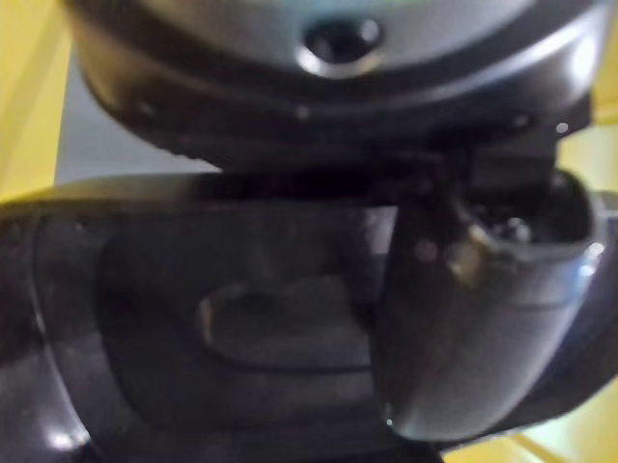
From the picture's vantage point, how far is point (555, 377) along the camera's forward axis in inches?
7.43

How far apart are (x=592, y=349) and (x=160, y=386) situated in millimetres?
239

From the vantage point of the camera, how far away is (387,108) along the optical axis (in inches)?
1.65

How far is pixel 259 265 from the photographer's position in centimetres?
9.1

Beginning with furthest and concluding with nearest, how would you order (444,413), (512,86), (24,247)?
(24,247) > (444,413) > (512,86)

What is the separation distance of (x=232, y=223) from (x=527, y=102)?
0.073 m

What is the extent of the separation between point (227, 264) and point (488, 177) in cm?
7.4

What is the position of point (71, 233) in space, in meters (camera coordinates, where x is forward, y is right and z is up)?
(0.089, -0.077, 0.004)

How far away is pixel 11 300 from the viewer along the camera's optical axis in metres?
0.092

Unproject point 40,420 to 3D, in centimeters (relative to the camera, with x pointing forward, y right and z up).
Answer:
(10.4, -10.5, -6.5)

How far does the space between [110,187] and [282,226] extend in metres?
0.045

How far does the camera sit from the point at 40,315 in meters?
0.100

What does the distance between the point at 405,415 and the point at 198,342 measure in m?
0.075

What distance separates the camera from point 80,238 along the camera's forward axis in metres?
0.089

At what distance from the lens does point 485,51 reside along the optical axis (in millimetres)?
37

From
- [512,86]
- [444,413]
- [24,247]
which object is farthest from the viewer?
[24,247]

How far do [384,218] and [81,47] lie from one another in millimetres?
71

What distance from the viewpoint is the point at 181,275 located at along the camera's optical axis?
0.094 metres

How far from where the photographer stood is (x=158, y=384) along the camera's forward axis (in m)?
0.113

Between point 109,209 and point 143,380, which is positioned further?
point 143,380

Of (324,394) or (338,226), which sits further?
(324,394)

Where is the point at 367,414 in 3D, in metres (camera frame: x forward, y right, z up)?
(0.121, 0.019, -0.070)

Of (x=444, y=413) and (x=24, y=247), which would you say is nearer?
(x=444, y=413)
